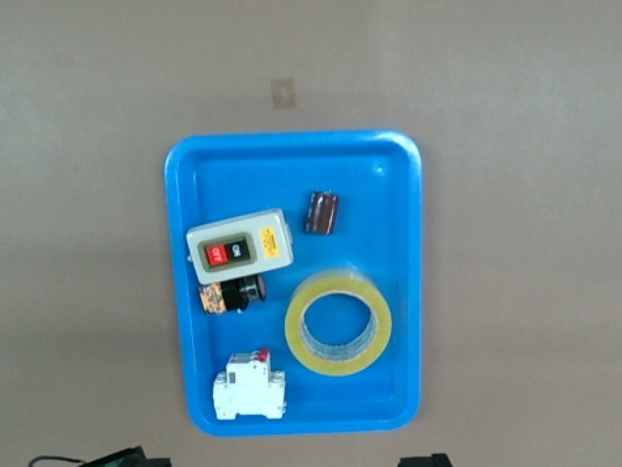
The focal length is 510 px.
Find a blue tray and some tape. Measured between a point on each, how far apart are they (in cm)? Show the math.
Blue tray: at (218, 175), depth ≈ 54.5 cm
Tape: at (327, 359), depth ≈ 55.0 cm
Difference across the image ≈ 22.9 cm
Depth difference = 55.0 - 54.5 = 0.5 cm
Distance = sqrt(difference across the image^2 + depth difference^2) = sqrt(22.9^2 + 0.5^2) = 22.9 cm
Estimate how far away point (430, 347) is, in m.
0.594
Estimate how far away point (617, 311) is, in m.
0.585
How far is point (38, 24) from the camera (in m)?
0.510
